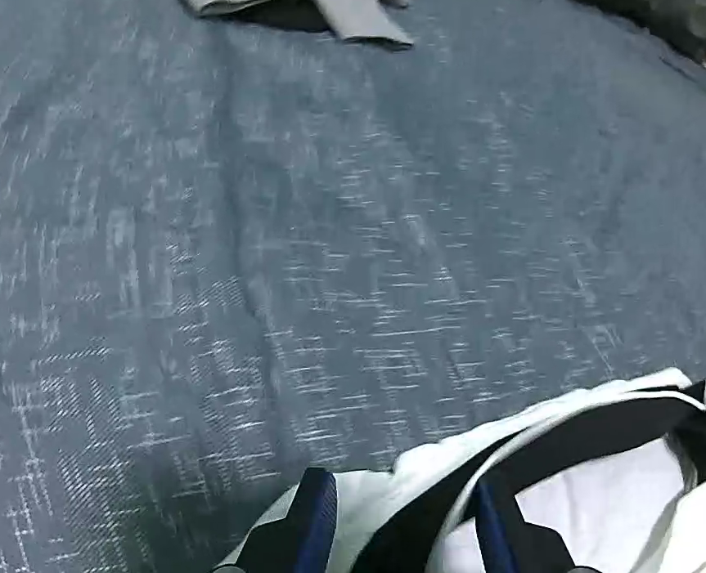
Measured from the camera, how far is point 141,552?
12.8cm

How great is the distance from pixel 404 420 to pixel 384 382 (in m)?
0.017

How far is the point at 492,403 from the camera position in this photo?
20.4 cm

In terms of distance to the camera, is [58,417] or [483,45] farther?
[483,45]

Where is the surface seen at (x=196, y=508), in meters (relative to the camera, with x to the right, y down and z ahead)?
(-0.051, 0.068, 0.142)

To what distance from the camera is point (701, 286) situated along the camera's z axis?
33.9cm

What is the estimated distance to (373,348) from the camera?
0.199m

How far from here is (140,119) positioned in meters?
0.228

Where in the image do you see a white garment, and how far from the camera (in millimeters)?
(607, 512), 179 millimeters

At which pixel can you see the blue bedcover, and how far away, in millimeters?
(157, 201), 203 millimeters

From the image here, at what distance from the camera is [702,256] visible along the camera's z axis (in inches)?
14.55

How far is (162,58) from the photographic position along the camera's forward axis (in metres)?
0.261

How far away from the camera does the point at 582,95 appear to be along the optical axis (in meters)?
0.458

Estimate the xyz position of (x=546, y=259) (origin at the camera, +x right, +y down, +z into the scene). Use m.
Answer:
(0.110, -0.017, 0.274)

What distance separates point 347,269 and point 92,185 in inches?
4.71

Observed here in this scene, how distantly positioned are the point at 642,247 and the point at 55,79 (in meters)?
0.400

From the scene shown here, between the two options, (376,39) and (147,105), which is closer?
(147,105)

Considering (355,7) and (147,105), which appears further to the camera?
(355,7)

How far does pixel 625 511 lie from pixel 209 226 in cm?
21.9
